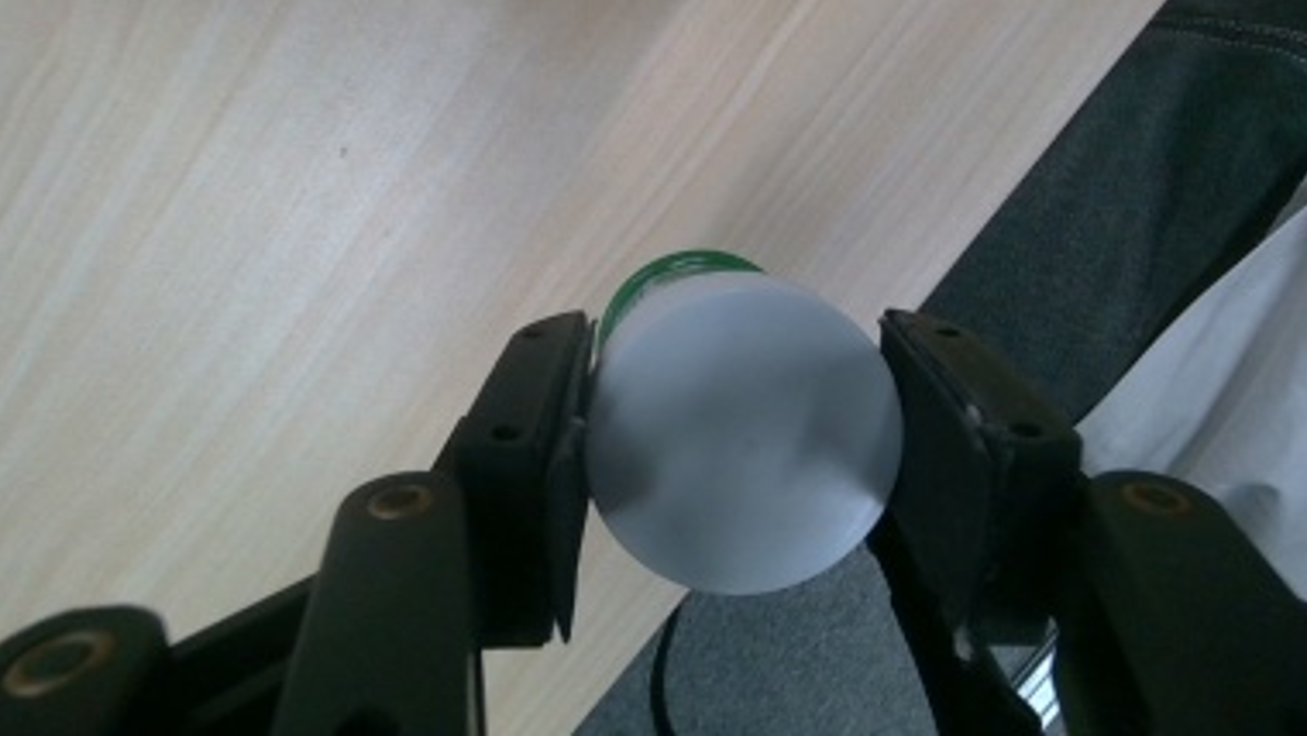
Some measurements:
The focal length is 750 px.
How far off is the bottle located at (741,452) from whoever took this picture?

The depth is 9.1 centimetres.

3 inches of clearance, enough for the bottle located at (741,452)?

yes

